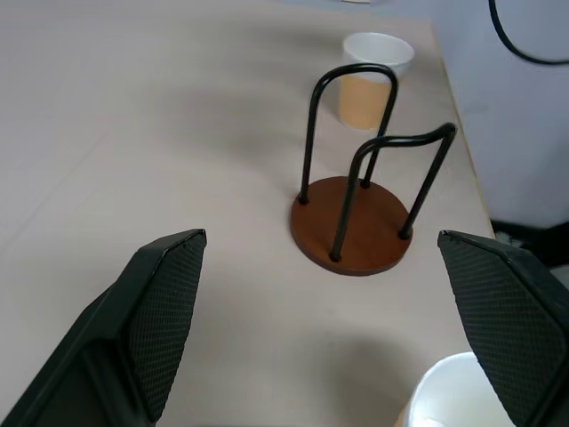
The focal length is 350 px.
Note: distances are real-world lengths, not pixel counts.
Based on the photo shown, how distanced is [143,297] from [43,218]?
0.290 meters

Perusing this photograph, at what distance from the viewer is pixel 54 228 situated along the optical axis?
28.6 cm

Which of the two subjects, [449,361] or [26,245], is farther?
[26,245]

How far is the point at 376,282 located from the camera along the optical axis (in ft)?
0.877

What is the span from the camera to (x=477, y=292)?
84mm

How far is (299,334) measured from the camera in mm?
237

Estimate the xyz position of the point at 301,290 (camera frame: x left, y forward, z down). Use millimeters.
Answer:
(-12, 259, 55)

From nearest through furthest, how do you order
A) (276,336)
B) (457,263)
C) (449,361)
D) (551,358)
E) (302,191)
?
1. (551,358)
2. (457,263)
3. (449,361)
4. (276,336)
5. (302,191)

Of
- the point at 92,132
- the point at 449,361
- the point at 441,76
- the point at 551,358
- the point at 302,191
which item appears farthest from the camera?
the point at 441,76

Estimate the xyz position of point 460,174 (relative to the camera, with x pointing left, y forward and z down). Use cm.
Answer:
(-17.7, 35.2, -4.2)

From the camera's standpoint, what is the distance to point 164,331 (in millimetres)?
72

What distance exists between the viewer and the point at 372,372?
8.79 inches

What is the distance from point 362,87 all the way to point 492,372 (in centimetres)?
31.7

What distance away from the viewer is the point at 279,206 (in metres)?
0.311

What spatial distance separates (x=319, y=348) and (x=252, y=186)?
15.8cm

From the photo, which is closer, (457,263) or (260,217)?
(457,263)

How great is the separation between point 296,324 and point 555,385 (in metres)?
0.190

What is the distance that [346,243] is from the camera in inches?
10.96

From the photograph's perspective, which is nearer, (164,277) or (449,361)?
(164,277)

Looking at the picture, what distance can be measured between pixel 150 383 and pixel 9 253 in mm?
276

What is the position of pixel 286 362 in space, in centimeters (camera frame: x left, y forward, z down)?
(-0.1, 22.4, 9.4)

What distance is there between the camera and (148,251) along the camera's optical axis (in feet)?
0.255

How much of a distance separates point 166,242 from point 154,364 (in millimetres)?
28
